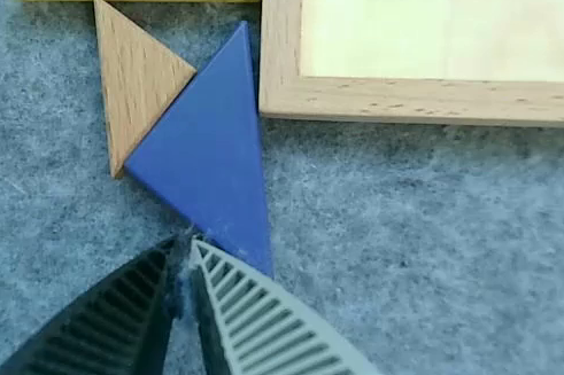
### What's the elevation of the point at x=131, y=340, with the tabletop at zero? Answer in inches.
1.6 inches

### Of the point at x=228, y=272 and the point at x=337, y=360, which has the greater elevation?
the point at x=337, y=360

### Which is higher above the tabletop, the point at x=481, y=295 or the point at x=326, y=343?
the point at x=326, y=343

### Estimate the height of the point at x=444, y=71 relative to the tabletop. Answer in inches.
0.0 inches

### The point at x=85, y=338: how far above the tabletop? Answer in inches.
1.6 inches

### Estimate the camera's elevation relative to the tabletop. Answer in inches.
5.3 inches

